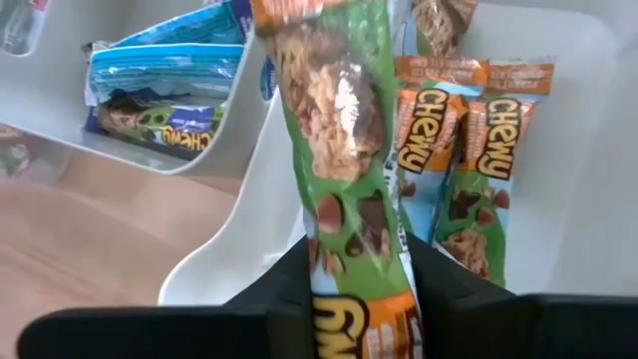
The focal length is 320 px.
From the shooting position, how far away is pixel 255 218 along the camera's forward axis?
0.449 feet

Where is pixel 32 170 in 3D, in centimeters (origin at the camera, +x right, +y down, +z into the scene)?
(-22.4, -0.8, 24.5)

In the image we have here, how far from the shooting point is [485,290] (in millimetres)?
62

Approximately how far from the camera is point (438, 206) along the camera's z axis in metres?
0.125

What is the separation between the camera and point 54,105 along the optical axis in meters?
0.221

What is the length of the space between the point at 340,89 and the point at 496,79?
0.091 m

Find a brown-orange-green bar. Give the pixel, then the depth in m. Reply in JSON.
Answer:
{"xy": [348, 159], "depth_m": 0.060}

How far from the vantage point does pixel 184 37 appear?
19.6 centimetres

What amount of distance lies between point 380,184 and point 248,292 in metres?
0.033

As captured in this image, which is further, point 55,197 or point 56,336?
point 55,197

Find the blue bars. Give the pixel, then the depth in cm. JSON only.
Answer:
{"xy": [163, 74], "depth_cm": 19.5}

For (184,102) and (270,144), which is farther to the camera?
(184,102)

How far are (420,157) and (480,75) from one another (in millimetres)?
38

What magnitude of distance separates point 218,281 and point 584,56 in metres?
0.180

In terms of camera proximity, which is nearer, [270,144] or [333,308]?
[333,308]

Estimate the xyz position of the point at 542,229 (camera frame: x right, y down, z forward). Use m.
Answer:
(0.096, 0.022, 0.142)

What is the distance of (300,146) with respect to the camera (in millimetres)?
63

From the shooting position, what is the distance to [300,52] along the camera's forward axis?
0.061 metres

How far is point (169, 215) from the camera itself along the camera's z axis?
21.9cm
